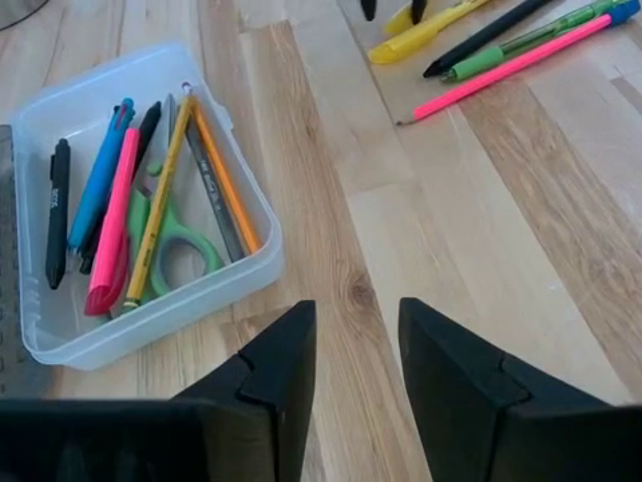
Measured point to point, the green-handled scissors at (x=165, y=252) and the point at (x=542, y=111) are 241 mm apart.
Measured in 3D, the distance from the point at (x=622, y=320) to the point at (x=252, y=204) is 188 mm.
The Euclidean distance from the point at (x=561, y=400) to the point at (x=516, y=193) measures 200 mm.
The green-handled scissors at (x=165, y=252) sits 247 mm from the camera.
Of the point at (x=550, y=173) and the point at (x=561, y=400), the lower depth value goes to the point at (x=561, y=400).
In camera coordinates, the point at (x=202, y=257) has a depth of 245 mm.
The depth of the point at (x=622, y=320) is 193 mm.
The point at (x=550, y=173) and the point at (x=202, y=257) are 200 mm apart.
